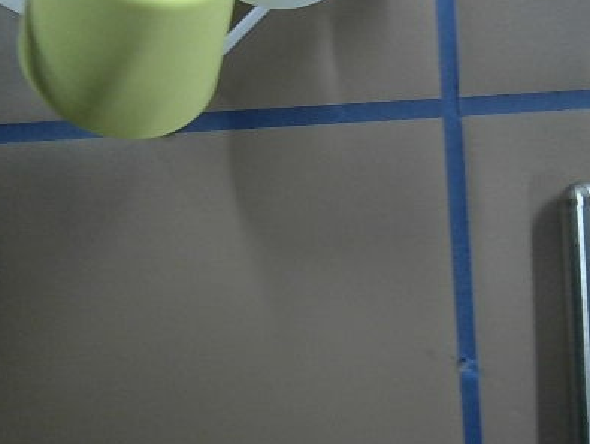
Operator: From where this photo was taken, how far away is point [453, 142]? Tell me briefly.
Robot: I'd say 349 mm.
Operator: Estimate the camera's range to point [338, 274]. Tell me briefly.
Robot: Its depth is about 359 mm.
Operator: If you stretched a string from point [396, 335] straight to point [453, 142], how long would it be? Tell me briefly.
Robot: Somewhere around 103 mm.
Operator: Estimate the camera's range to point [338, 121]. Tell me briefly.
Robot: The camera is 357 mm from point [338, 121].
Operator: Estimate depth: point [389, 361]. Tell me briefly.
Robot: I'd estimate 358 mm.
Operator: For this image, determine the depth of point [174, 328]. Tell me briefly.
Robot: Close to 372 mm.
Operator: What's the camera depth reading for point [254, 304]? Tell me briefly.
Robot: Close to 366 mm.
